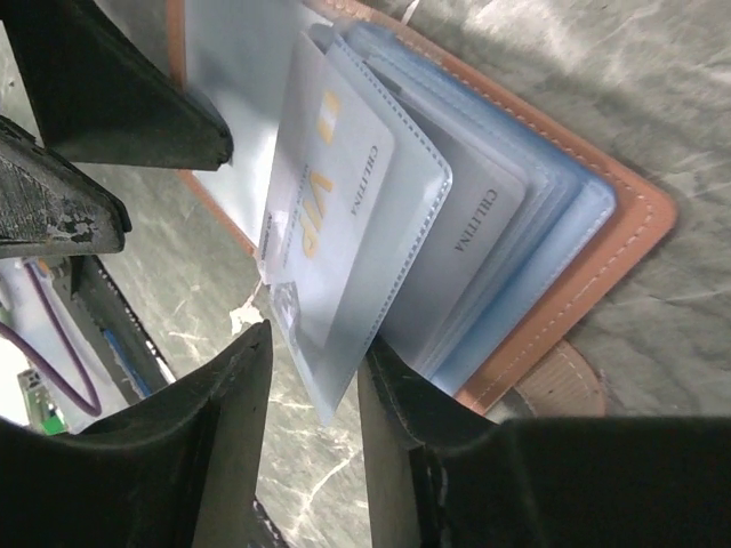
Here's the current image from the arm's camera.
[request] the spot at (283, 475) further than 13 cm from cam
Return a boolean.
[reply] true
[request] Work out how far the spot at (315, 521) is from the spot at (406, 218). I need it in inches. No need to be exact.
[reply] 8 in
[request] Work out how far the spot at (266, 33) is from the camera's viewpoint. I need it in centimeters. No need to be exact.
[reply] 15 cm
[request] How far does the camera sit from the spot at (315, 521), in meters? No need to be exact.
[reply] 0.26 m
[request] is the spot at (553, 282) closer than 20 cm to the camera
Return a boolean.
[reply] true
